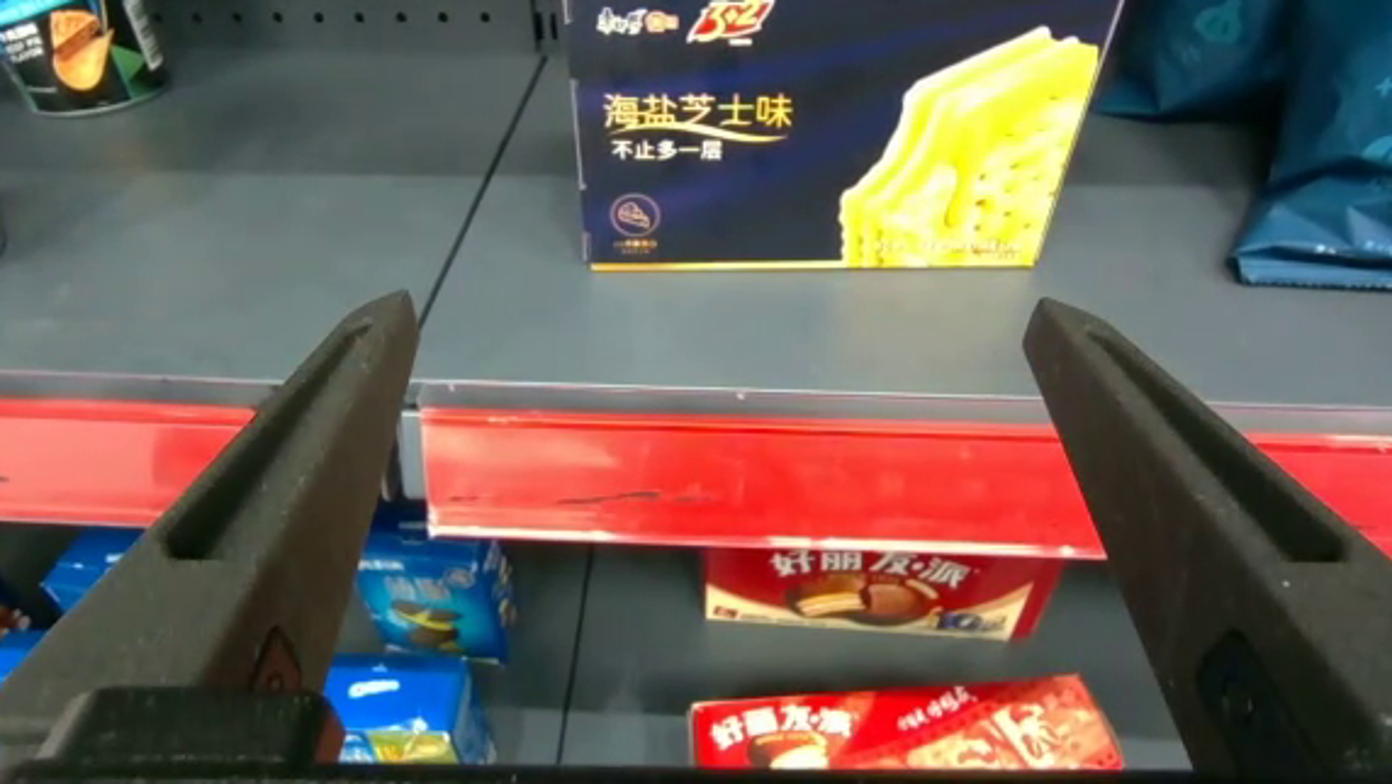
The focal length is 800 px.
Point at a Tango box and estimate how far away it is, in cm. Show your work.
Location: (962, 597)
Endpoints: (707, 583), (1045, 600)
Apparent span = √((1045 − 707)² + (600 − 583)²) = 338 px
Actual span ≈ 25.5 cm
Depth = focal length × actual span / apparent span = 800 × 25.5 / 338 = 60.4 cm
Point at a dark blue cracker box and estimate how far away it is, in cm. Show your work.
Location: (833, 79)
Endpoints: (576, 102), (1087, 97)
Apparent span = √((1087 − 576)² + (102 − 97)²) = 511 px
Actual span ≈ 17.0 cm
Depth = focal length × actual span / apparent span = 800 × 17.0 / 511 = 26.6 cm
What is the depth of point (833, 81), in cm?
26.2
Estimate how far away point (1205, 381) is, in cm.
24.6
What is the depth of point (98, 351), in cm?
25.9
